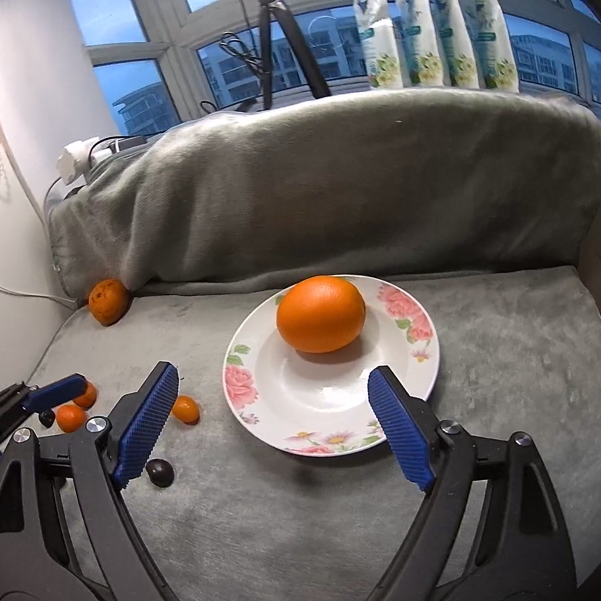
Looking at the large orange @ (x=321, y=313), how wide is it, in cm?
7.5 centimetres
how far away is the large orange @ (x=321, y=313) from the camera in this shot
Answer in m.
0.220 metres
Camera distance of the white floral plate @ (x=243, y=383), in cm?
23.1 centimetres
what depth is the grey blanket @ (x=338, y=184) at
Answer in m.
0.251 metres
